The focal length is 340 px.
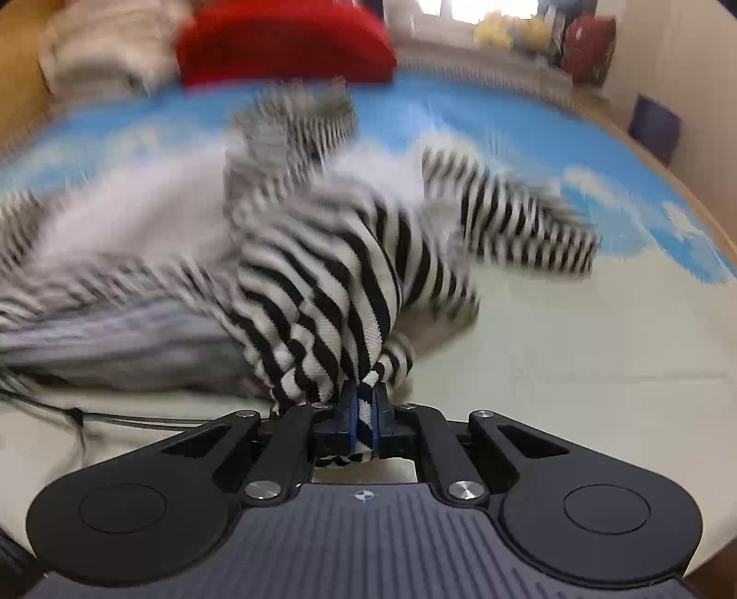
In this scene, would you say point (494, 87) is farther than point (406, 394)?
Yes

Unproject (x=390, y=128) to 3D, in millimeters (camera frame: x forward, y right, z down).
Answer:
(579, 53, -331)

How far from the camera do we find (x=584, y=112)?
1.014 meters

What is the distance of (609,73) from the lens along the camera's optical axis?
3.046ft

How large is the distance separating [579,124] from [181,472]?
1279 mm

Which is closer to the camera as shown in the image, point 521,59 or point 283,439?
point 283,439

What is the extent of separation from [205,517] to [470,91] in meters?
1.127

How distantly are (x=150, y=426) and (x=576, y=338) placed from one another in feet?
1.099

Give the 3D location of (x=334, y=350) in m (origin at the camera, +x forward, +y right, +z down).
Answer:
(0.143, -0.011, 0.018)

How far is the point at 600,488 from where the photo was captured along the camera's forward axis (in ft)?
0.160

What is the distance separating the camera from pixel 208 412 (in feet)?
0.584

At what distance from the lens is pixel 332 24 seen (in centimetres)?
61.7

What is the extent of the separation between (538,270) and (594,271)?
9.2 centimetres

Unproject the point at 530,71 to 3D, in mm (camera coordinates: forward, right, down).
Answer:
(1033, 680, -955)

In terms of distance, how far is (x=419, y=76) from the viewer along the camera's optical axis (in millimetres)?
932

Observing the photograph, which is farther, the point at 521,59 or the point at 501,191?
the point at 521,59

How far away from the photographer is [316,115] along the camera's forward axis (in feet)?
1.481

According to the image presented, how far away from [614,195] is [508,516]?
2.296 feet

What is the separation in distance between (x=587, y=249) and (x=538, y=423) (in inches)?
8.40

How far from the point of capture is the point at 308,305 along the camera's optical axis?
0.148m

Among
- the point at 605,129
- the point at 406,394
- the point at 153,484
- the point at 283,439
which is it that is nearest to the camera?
the point at 153,484

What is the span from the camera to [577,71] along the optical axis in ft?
3.233

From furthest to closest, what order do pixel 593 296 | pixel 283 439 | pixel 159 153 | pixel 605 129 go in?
1. pixel 605 129
2. pixel 159 153
3. pixel 593 296
4. pixel 283 439
